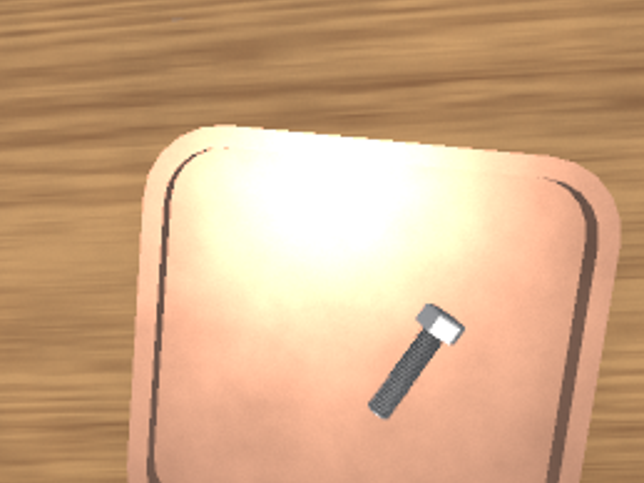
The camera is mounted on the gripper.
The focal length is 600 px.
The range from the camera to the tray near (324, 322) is 9.3 inches.
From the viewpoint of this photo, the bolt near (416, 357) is 9.0 inches away.
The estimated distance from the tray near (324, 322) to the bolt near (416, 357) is 1.5 inches.
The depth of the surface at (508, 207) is 9.1 inches.
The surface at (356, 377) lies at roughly 9.5 inches from the camera.
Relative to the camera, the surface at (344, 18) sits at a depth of 8.8 inches.
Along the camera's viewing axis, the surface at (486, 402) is 9.5 inches out.
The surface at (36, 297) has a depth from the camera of 9.4 inches.
